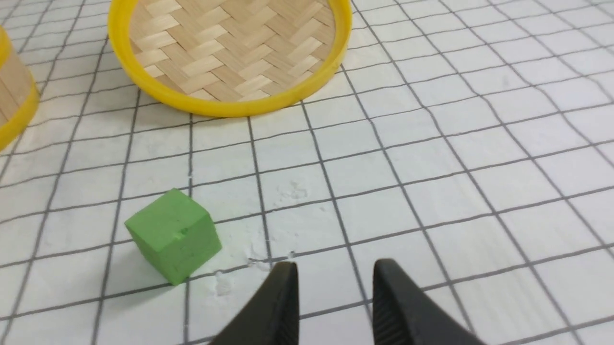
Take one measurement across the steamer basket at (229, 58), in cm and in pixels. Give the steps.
True span ≈ 19.5 cm
Edge pixels: (118, 58), (342, 58)
Span in the image = 342 − 118 = 224 px
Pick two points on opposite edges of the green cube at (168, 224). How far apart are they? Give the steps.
True span ≈ 4.6 cm
Edge pixels: (150, 203), (201, 264)
Span in the image = √((201 − 150)² + (264 − 203)²) = 80 px
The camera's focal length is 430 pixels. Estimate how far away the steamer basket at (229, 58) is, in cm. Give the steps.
Depth = focal length × true span ÷ span in the image = 430 × 19.5 ÷ 224 = 37.4 cm
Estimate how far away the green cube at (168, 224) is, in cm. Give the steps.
Depth = focal length × true span ÷ span in the image = 430 × 4.6 ÷ 80 = 24.7 cm
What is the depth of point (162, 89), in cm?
36.4
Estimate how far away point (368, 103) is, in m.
0.370
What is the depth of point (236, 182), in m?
0.312
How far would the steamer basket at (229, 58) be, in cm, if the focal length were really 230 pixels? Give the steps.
Depth = focal length × true span ÷ span in the image = 230 × 19.5 ÷ 224 = 20.0 cm
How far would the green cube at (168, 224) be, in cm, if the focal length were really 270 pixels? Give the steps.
Depth = focal length × true span ÷ span in the image = 270 × 4.6 ÷ 80 = 15.5 cm
